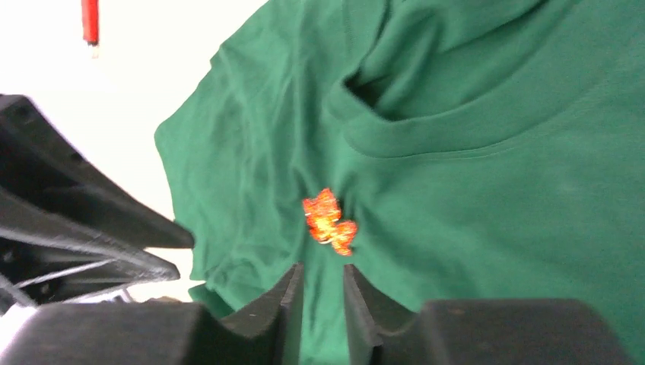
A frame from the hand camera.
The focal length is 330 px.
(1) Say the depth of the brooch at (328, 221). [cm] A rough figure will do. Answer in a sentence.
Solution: From where the picture was taken, the brooch at (328, 221) is about 22 centimeters away.
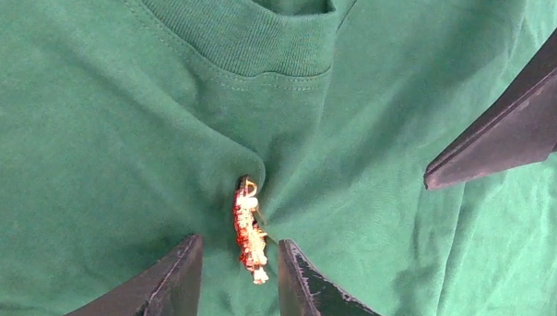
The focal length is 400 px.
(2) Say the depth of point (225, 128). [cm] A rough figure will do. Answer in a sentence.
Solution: From where the picture was taken, point (225, 128) is about 17 centimeters away.
